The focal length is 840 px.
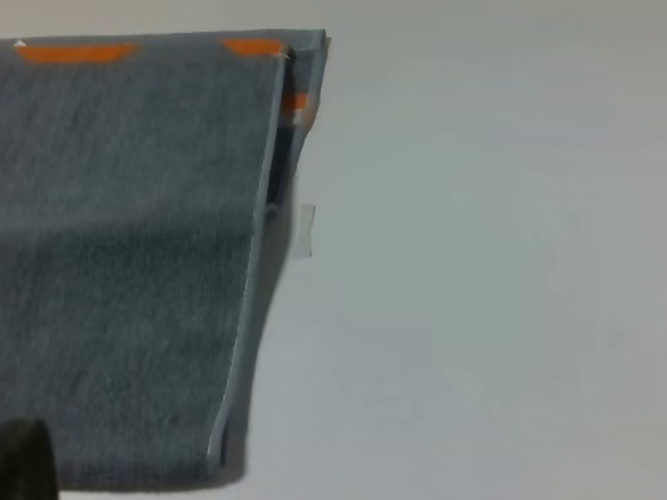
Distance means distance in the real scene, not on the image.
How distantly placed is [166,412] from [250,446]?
45mm

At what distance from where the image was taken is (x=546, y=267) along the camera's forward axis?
1.475ft

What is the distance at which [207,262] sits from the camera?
0.463 meters

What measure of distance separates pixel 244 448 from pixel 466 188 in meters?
0.200

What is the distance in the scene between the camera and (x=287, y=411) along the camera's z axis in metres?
0.412

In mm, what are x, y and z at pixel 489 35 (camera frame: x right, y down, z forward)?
(108, -148, 579)

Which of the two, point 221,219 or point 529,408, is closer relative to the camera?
point 529,408

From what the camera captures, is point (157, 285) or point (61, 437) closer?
point (61, 437)

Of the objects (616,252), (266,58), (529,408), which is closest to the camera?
(529,408)

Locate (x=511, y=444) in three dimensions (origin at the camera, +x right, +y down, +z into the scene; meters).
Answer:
(0.082, 0.090, 0.387)

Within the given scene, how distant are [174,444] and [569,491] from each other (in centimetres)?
18.2

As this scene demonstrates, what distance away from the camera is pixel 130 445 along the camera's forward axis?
0.401 metres

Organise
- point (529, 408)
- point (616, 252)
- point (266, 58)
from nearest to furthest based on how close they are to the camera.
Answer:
point (529, 408) < point (616, 252) < point (266, 58)

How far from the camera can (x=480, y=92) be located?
54.4cm

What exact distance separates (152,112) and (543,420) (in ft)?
1.041

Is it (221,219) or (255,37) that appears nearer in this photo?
(221,219)

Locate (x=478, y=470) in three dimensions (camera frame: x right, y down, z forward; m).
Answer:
(0.066, 0.100, 0.380)

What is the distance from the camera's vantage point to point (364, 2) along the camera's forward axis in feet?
2.024

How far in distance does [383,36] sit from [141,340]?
282 millimetres

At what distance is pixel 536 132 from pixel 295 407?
0.231 metres

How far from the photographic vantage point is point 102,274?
46.9 cm

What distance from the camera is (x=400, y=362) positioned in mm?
421

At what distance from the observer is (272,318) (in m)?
0.448
